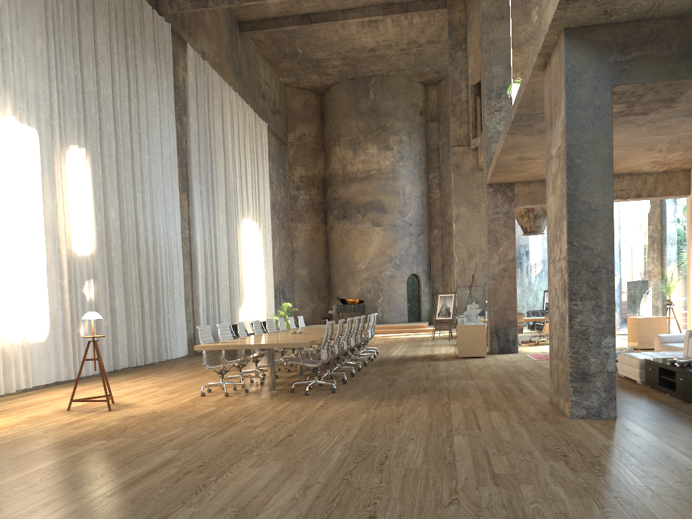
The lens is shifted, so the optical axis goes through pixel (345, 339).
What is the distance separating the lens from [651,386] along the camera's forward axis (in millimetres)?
7740

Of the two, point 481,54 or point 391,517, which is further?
point 481,54

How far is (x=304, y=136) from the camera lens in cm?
2820

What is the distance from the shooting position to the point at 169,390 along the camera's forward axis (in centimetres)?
938

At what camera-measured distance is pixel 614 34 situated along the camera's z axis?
18.8ft

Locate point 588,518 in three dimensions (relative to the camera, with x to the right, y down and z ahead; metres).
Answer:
(1.35, 0.99, 3.29)

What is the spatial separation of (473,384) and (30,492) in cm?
613

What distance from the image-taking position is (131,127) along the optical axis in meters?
13.3

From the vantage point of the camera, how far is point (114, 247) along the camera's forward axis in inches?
491

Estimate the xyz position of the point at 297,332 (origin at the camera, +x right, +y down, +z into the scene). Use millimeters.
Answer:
(-877, -137, 10635)

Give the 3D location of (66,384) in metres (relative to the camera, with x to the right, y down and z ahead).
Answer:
(-5.12, 0.81, 10.88)

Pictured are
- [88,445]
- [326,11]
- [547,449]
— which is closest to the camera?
[547,449]

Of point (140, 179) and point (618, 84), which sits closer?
point (618, 84)

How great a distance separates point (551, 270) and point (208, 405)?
4561mm

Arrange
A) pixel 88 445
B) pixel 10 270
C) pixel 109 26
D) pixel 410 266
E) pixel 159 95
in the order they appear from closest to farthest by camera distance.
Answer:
pixel 88 445 → pixel 10 270 → pixel 109 26 → pixel 159 95 → pixel 410 266

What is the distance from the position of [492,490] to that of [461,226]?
686 inches

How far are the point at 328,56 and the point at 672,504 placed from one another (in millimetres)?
24765

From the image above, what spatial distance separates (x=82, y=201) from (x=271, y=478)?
9.17 metres

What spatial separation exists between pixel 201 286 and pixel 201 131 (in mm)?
4497

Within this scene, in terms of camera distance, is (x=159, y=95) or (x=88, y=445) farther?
(x=159, y=95)

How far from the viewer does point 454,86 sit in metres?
20.2

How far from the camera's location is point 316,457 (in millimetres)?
4873

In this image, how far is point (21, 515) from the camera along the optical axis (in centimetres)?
370
